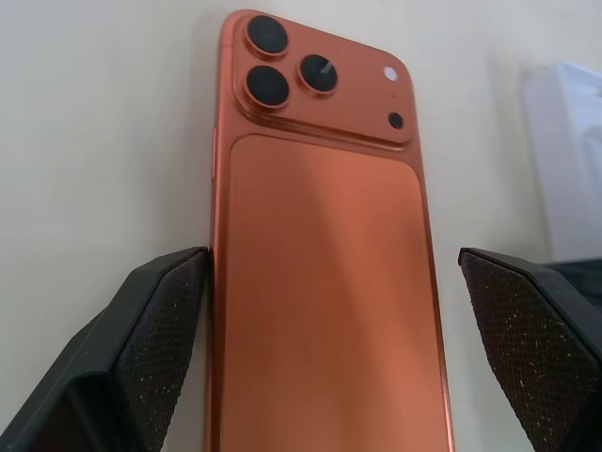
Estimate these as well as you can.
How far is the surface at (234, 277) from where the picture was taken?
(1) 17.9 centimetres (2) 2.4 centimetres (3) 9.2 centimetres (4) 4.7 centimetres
3

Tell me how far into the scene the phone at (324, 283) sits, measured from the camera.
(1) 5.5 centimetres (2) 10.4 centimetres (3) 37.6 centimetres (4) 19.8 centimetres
2

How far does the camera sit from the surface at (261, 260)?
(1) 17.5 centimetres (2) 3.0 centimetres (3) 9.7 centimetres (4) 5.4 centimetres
3

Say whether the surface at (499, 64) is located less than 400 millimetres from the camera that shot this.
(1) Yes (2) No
1

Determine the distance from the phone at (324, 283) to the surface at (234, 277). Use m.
0.026 metres

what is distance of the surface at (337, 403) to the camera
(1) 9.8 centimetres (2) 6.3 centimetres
1

